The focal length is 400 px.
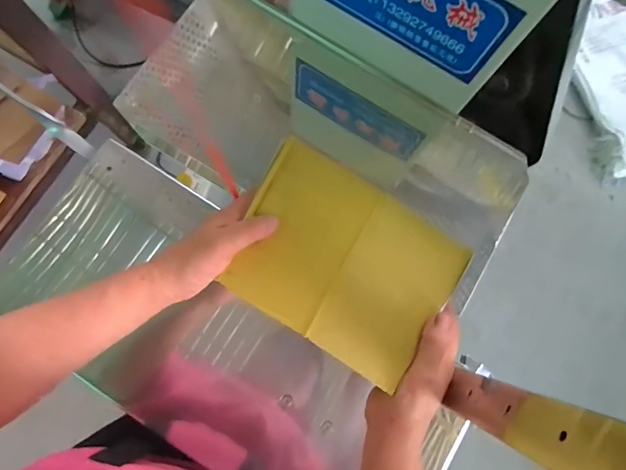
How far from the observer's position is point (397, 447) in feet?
1.16

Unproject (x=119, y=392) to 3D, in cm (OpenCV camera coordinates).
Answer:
(-28.9, 23.4, 59.8)

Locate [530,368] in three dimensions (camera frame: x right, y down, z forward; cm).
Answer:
(67.6, 41.6, 124.9)

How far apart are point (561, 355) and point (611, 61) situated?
1002mm

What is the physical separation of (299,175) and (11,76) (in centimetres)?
75.0

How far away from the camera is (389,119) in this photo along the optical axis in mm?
652

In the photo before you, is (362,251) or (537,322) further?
(537,322)

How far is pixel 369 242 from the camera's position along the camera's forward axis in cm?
39.2

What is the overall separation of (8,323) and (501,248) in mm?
1313

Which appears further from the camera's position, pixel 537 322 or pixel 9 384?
pixel 537 322

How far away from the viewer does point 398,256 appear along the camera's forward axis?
389 millimetres

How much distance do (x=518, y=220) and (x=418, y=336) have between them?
1.10 m

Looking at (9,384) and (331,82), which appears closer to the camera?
(9,384)

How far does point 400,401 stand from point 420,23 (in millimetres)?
390

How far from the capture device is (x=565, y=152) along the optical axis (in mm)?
1356

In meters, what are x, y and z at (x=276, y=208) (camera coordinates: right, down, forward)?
(-0.036, -0.026, 0.391)

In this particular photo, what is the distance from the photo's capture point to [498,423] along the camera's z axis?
14.16 inches

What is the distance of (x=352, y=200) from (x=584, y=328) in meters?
1.18

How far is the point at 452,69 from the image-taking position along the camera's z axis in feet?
1.54

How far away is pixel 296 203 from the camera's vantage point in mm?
394

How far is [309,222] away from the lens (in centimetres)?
39.2

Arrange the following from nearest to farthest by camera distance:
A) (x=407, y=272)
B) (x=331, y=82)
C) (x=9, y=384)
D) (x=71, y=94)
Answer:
(x=9, y=384) → (x=407, y=272) → (x=331, y=82) → (x=71, y=94)

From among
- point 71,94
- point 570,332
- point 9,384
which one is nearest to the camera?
point 9,384
